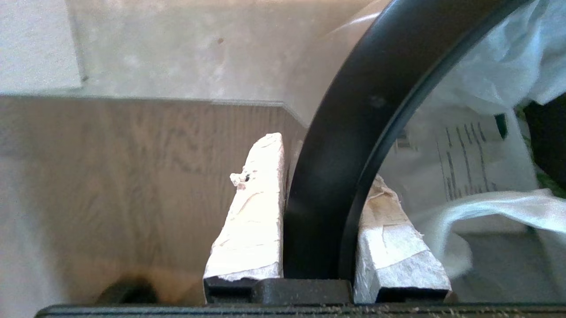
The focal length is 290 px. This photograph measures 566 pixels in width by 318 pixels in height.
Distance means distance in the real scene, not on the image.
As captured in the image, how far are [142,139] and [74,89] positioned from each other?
0.162m

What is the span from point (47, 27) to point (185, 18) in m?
0.279

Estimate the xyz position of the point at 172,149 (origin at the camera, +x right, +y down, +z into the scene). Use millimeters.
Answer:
(-210, -21, 534)

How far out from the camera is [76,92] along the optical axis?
54.2 cm

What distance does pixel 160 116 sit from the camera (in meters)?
0.521

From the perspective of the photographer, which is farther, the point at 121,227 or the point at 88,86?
the point at 121,227

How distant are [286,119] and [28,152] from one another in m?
0.567

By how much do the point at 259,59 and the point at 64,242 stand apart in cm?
62.9

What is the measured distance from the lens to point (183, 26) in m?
0.469

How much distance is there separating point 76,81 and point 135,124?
0.458 feet

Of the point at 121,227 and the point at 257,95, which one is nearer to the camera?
the point at 257,95

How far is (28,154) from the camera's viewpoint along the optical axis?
608 mm

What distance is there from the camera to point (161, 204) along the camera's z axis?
0.573m

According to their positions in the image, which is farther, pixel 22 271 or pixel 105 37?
pixel 22 271

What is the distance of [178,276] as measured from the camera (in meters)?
0.621

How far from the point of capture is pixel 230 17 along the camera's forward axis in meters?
0.451

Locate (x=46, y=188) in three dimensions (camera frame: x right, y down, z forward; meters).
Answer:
(-0.524, 0.060, 0.625)

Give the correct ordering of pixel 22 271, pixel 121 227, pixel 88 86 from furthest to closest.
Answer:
pixel 22 271 > pixel 121 227 > pixel 88 86

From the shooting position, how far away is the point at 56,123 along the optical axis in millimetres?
571

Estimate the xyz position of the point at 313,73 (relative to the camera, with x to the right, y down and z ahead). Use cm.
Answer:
(4.7, -13.8, 44.8)

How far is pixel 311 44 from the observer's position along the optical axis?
438 millimetres

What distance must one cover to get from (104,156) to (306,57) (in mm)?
442

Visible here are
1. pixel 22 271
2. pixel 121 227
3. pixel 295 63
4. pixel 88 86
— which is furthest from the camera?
pixel 22 271
